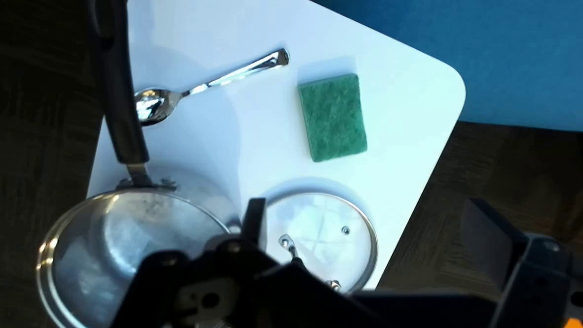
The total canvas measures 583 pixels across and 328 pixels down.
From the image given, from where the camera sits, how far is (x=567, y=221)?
49.68 inches

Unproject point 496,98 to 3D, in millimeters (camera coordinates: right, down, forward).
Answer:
(335, -106, 589)

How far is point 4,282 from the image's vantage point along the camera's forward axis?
3.416 feet

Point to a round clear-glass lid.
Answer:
[316,216]

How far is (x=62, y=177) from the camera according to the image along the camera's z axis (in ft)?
3.189

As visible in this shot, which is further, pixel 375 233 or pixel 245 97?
pixel 375 233

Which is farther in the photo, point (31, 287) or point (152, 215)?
point (31, 287)

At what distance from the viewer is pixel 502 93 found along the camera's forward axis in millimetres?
583

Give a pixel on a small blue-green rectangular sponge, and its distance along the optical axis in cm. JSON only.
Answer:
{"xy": [334, 117], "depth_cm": 38.4}

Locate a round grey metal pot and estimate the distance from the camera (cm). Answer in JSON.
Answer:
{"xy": [120, 247], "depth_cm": 37.6}

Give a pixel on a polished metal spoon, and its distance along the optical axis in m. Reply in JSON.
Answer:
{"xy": [223, 79], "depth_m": 0.361}

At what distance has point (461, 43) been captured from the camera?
0.542 meters

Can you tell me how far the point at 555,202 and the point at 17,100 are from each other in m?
1.644

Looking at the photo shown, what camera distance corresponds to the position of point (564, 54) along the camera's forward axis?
566mm

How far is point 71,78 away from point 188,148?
0.704m

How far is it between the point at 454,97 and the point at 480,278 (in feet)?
3.755

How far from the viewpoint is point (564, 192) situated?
4.022ft

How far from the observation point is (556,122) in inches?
24.98

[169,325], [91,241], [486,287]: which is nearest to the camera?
[169,325]

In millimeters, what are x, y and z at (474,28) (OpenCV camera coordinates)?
(270, -200, 536)

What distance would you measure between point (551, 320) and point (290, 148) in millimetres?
331

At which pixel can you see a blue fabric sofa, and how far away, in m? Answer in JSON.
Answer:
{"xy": [533, 56], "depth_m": 0.562}
